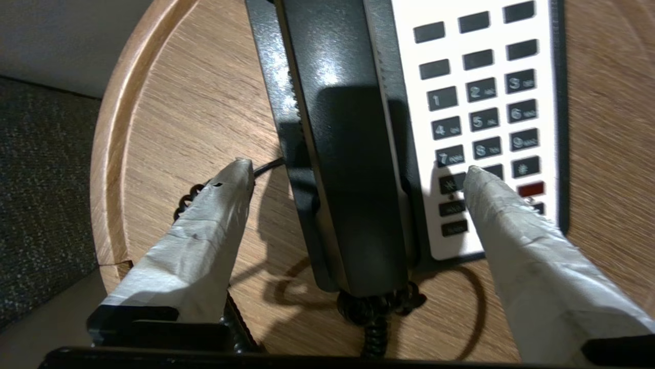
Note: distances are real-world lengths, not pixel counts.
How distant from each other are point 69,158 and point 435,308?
1.642 feet

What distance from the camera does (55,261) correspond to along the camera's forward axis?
37.1 cm

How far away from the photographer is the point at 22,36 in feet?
1.106

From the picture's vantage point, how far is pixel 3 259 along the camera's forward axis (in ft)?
1.042

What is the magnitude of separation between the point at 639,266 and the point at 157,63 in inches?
14.63

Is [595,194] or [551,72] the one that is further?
[595,194]

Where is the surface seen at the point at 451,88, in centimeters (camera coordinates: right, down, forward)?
(6.2, -5.3, 17.2)

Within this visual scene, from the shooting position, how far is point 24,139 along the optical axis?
39.4 centimetres

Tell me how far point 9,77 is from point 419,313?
20.57 inches

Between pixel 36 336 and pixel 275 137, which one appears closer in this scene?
pixel 275 137

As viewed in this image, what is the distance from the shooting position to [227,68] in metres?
0.218

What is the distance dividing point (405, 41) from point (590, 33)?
15.5 centimetres

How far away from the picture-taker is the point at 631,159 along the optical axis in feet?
0.798

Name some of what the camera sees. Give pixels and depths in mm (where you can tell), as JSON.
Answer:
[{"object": "phone handset", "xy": [348, 168]}, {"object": "keypad", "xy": [481, 107], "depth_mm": 174}]

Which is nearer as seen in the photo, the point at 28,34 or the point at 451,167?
the point at 451,167

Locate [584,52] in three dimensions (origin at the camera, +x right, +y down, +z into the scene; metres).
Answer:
(0.174, -0.095, 0.228)

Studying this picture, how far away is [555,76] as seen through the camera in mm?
169

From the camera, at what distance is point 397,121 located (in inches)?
6.85
